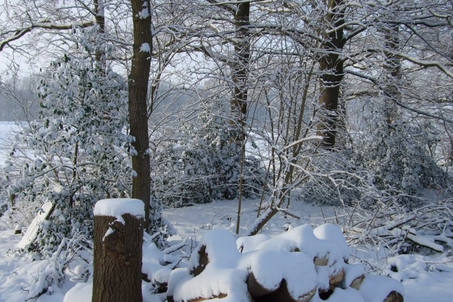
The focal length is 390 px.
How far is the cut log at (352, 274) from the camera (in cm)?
396.7
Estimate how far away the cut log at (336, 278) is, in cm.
382.8
